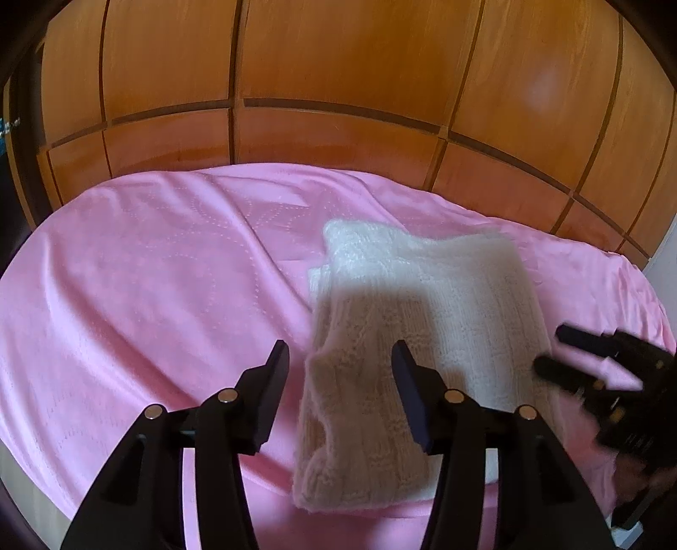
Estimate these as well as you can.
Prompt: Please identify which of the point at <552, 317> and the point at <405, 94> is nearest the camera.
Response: point at <552, 317>

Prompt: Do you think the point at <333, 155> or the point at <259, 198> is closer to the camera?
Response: point at <259, 198>

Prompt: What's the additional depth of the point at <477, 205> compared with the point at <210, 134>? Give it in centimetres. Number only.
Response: 8.1

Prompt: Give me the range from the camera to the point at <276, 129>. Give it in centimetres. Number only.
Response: 40.7

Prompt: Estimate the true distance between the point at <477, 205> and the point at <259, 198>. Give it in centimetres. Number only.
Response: 43.7

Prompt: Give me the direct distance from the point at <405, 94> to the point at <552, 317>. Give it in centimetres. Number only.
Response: 43.1

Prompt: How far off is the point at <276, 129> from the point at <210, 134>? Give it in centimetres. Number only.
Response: 13.8

